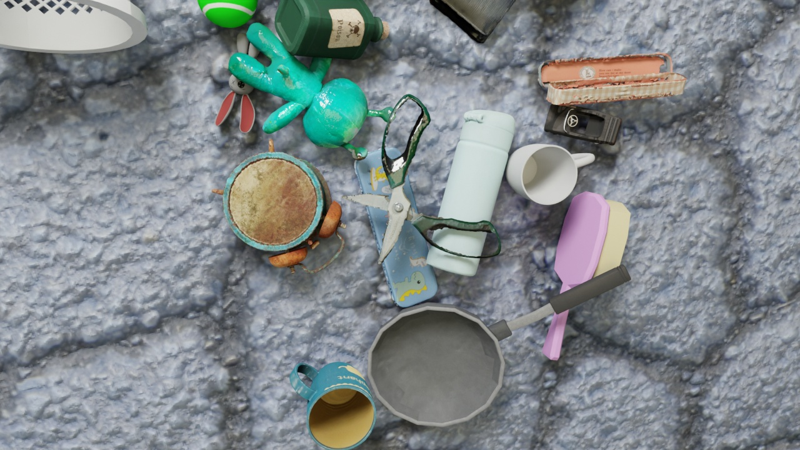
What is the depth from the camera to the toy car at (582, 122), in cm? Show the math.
Edges: (547, 115), (620, 132)
True size across the line of sight ≈ 9.6 cm
Size in the image = sqrt((620 - 547)^2 + (132 - 115)^2) = 75 px
Focal length ≈ 570 px
Distance = focal length * true size / size in the image = 570 * 9.6 / 75 = 73.0 cm
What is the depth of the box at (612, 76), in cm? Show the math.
Edges: (541, 84), (681, 74)
True size across the line of sight ≈ 18.2 cm
Size in the image = sqrt((681 - 541)^2 + (84 - 74)^2) = 140 px
Distance = focal length * true size / size in the image = 570 * 18.2 / 140 = 74.1 cm
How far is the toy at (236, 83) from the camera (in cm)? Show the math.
Edges: (242, 32), (218, 125)
True size across the line of sight ≈ 11.3 cm
Size in the image = sqrt((242 - 218)^2 + (125 - 32)^2) = 96 px
Distance = focal length * true size / size in the image = 570 * 11.3 / 96 = 67.1 cm
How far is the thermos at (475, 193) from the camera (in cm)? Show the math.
Edges: (492, 111), (450, 272)
True size across the line of sight ≈ 20.9 cm
Size in the image = sqrt((492 - 450)^2 + (272 - 111)^2) = 166 px
Distance = focal length * true size / size in the image = 570 * 20.9 / 166 = 71.8 cm
